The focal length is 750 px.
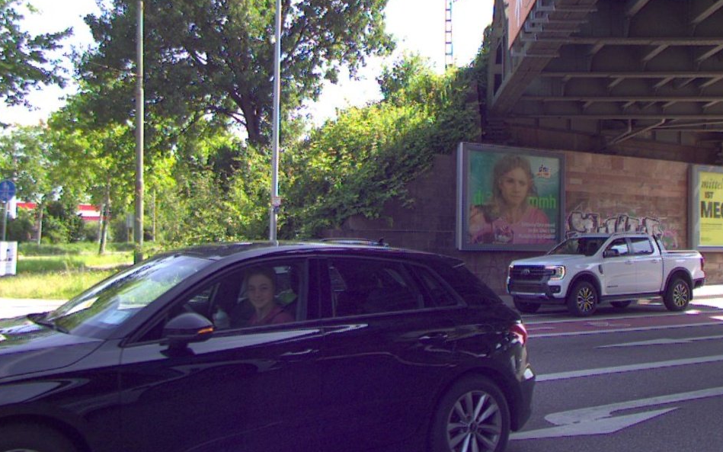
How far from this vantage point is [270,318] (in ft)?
14.0

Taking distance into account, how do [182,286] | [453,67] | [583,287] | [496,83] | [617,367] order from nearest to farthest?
[182,286] < [617,367] < [583,287] < [496,83] < [453,67]

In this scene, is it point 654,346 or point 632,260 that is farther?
point 632,260

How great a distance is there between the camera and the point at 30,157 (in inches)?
2647

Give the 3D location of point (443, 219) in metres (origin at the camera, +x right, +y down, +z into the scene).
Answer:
(2.23, -0.18, 20.35)

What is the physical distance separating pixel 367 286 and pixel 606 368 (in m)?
4.76

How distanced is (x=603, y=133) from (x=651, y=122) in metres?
1.58

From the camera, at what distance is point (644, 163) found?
24871 millimetres

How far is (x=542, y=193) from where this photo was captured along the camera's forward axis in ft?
72.2

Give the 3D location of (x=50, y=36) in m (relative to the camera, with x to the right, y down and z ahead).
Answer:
(-10.97, -6.40, 26.22)

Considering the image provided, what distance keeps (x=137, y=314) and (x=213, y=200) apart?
64.3 ft

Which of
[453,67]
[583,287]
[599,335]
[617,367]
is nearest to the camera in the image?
[617,367]

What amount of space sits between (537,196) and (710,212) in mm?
8366

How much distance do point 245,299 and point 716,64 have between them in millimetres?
15640

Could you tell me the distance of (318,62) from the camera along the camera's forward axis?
33.7 metres

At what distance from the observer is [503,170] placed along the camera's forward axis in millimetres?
21180

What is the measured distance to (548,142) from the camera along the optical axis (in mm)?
24824

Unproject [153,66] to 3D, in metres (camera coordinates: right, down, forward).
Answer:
(-7.19, -5.28, 25.76)

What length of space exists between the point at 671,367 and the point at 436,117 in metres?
13.4

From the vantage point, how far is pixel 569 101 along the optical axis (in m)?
22.8

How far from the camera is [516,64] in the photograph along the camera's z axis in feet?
54.1

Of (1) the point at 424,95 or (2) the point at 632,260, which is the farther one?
(1) the point at 424,95

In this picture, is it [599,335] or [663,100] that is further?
[663,100]
